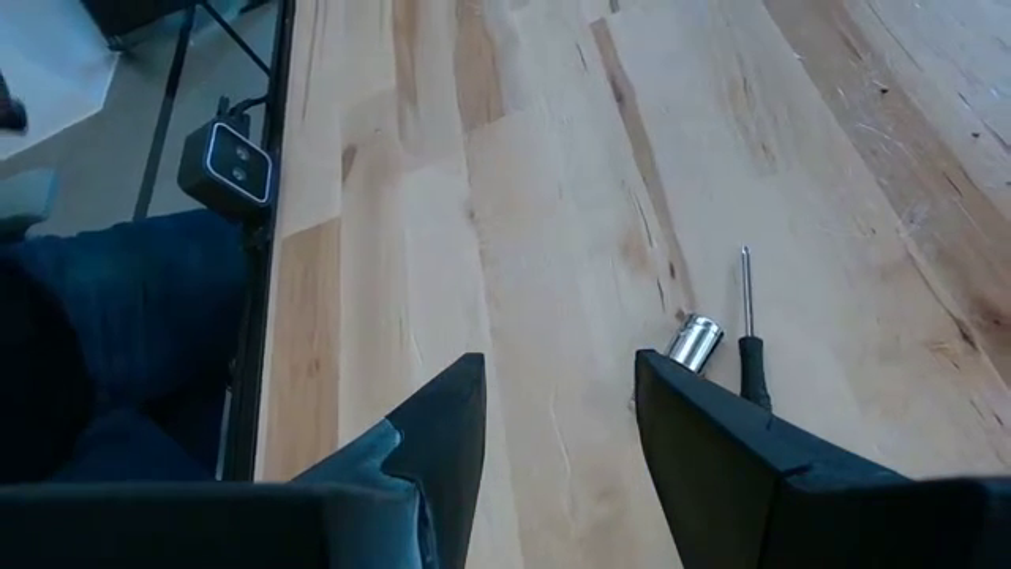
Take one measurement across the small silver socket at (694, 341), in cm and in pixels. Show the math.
True size ≈ 1.5 cm
Opposite edges: (678, 331), (711, 352)
Size in the image = √((711 - 678)² + (352 - 331)²) = 39 px
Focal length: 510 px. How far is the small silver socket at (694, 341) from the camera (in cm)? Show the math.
Distance = focal length · true size / size in the image = 510 · 1.5 / 39 = 19.6 cm
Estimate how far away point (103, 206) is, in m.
1.931
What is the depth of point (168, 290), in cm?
65.6
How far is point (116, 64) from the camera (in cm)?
240.0
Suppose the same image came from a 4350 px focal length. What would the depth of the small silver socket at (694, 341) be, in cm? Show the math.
Distance = focal length · true size / size in the image = 4350 · 1.5 / 39 = 167.3 cm
